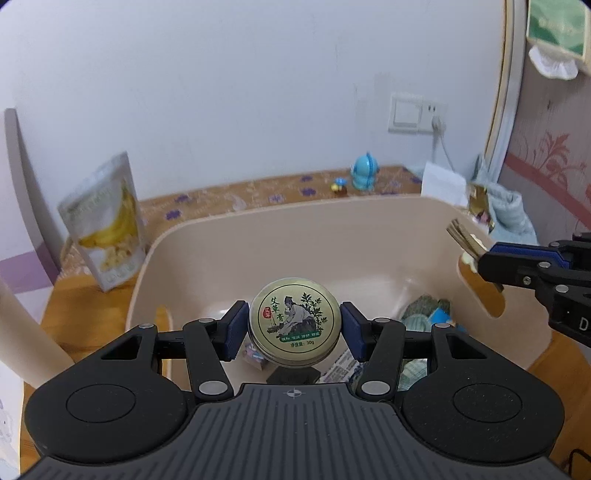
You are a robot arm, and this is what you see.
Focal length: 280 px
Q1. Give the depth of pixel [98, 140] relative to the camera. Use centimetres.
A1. 39

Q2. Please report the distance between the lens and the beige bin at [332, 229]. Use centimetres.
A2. 27

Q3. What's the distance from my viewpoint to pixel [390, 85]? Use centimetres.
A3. 49

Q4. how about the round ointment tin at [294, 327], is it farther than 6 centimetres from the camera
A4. Yes.

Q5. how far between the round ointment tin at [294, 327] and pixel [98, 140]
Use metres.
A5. 0.51

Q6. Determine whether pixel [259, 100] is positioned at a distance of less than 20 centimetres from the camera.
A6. No.

